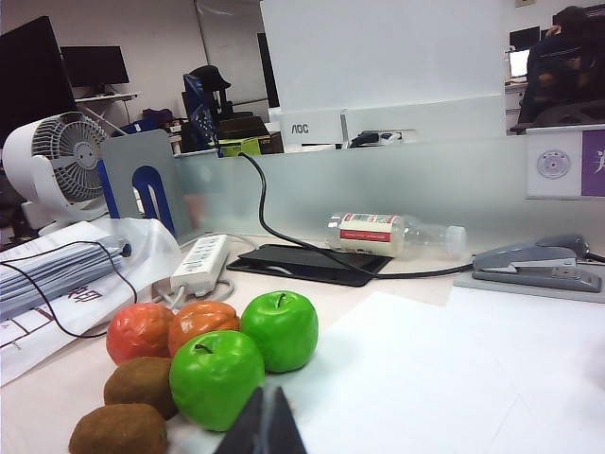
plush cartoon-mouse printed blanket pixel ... not in this picture
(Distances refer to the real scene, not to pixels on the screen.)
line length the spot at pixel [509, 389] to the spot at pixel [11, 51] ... 165.4 cm
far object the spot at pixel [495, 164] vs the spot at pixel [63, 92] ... the spot at pixel [63, 92]
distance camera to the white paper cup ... not in the image
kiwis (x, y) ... [118, 429]
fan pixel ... [59, 161]
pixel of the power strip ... [201, 264]
